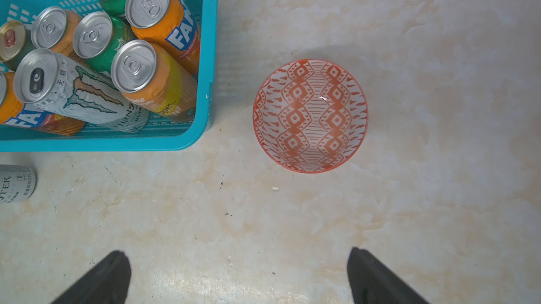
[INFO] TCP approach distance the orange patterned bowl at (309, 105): 198 millimeters.
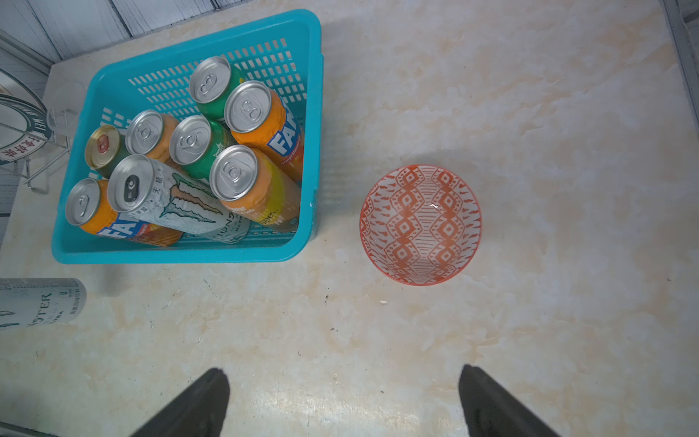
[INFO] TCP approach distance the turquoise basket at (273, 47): 298 millimeters.
